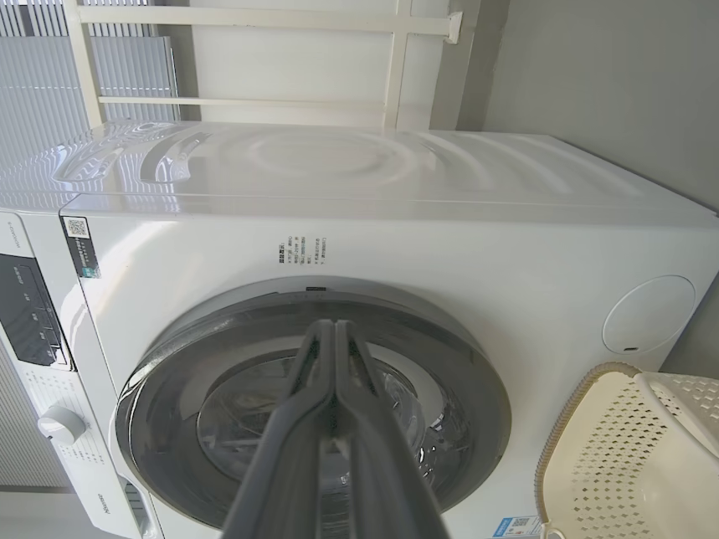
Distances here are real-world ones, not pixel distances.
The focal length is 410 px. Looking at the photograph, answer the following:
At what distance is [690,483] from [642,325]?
8.44 inches

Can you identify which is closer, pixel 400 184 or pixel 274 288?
pixel 274 288

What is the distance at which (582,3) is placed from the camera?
0.703 meters

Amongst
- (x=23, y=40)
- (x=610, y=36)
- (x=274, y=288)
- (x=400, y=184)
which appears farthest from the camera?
(x=23, y=40)

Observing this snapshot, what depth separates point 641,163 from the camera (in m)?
0.571

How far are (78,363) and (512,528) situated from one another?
2.316 ft

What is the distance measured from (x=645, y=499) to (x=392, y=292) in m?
0.460

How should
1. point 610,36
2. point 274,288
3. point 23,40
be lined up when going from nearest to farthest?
point 274,288, point 610,36, point 23,40

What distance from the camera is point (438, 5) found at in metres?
1.024

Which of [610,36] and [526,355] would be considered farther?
[610,36]

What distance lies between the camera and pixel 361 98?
1.089 m

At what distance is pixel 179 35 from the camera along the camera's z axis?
0.965 metres

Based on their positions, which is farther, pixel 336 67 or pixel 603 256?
pixel 336 67

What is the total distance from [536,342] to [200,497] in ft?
1.543

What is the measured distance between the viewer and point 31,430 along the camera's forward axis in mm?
1520

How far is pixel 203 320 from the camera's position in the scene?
382mm

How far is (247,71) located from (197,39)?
0.460ft

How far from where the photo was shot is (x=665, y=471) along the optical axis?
533 mm

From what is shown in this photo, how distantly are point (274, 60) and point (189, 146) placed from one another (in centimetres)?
60.1

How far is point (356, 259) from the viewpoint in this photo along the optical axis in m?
0.396

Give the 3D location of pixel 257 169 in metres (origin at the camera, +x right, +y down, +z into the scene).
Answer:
(-0.120, -0.118, 0.472)

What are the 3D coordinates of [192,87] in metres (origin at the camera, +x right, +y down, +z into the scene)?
(-0.435, -0.479, 1.027)

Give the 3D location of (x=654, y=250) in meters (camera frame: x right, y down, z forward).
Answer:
(0.291, -0.019, 0.422)
